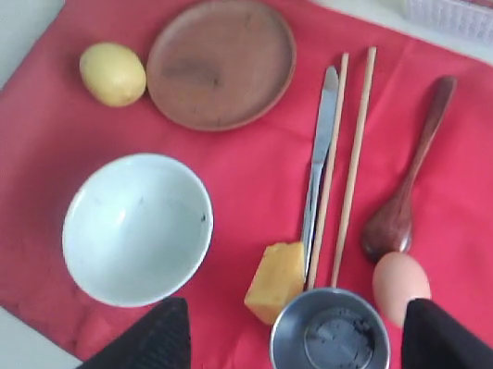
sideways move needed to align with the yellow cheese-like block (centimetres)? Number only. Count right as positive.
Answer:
-1.1
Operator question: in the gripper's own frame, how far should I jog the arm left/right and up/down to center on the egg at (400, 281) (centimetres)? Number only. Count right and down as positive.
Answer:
[7.9, 9.8]
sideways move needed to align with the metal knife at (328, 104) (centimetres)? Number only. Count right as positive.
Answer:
3.4
